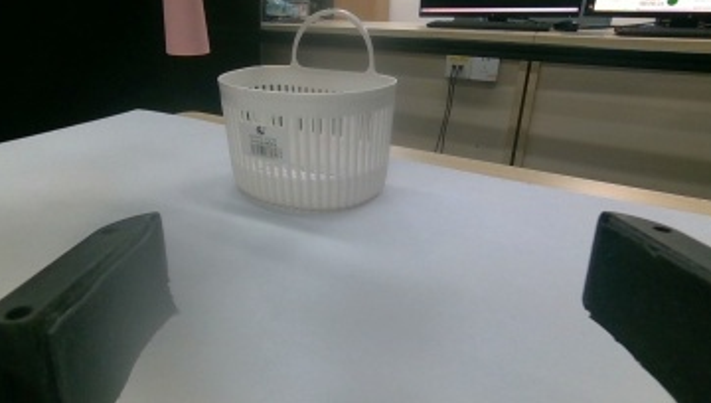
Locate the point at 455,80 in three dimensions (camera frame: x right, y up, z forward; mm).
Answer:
(341, 418, 1485)

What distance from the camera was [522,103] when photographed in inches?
56.75

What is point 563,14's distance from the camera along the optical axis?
1575mm

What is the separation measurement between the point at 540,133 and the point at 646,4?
0.542 m

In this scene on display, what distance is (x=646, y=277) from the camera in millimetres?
80

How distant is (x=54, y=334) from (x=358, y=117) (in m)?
0.294

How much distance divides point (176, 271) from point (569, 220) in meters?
0.305

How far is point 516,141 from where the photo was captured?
1492mm

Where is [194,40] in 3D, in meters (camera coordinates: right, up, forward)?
(-0.110, 0.110, 0.285)

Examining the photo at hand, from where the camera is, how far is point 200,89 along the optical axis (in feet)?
4.186

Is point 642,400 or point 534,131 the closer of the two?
point 642,400

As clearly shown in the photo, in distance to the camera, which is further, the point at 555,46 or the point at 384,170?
the point at 555,46

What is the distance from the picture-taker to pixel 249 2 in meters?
1.363

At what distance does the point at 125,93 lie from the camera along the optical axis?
1055 mm

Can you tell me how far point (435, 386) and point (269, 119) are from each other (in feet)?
0.722

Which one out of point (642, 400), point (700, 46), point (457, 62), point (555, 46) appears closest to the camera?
point (642, 400)

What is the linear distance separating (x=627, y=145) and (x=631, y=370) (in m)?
1.379

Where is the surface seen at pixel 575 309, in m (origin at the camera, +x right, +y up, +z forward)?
(0.128, -0.063, 0.255)

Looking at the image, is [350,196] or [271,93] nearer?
[271,93]

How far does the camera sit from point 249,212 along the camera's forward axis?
359 mm

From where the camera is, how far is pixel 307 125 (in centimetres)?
32.3

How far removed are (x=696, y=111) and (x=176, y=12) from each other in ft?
4.829

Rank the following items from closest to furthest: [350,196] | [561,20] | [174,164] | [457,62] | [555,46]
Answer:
[350,196]
[174,164]
[555,46]
[457,62]
[561,20]
